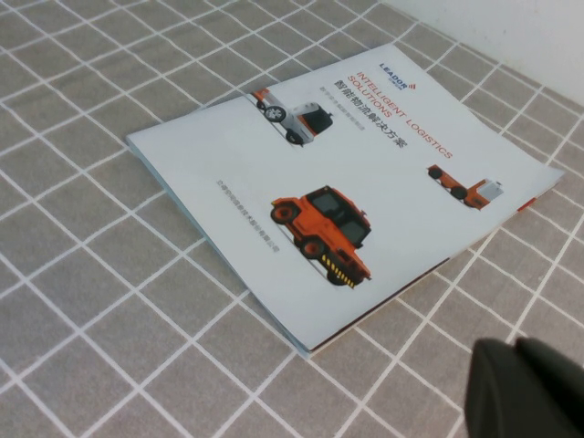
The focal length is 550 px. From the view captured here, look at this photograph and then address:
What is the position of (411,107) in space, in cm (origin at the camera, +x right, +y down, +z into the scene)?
(11.2, -11.5, 51.4)

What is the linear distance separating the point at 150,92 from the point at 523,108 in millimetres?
355

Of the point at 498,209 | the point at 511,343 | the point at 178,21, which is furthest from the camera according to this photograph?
the point at 178,21

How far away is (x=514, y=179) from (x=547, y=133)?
90 millimetres

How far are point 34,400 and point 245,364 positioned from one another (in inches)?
4.45

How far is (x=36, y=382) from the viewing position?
11.75 inches

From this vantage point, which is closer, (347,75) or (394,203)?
(394,203)

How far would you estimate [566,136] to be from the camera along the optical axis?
0.53 metres

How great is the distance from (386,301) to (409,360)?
4.2cm

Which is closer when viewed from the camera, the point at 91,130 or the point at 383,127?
the point at 91,130

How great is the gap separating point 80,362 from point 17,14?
1.112ft

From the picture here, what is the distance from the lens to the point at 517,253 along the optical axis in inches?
16.74

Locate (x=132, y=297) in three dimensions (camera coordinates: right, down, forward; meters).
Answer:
(-0.096, 0.040, 0.340)

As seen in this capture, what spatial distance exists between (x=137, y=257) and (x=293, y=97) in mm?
212

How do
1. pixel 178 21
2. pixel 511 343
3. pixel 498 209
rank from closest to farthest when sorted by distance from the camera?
pixel 511 343, pixel 498 209, pixel 178 21

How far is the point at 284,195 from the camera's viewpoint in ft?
1.35

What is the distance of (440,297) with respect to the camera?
0.39 metres

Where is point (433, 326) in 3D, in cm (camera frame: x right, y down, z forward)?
(9.5, 6.3, 37.0)

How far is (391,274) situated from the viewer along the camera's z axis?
0.39 meters

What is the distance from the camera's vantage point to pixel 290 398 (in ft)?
1.05

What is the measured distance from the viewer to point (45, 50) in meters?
0.46

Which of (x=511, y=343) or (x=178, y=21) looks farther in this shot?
(x=178, y=21)

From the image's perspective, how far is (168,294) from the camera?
1.133 feet
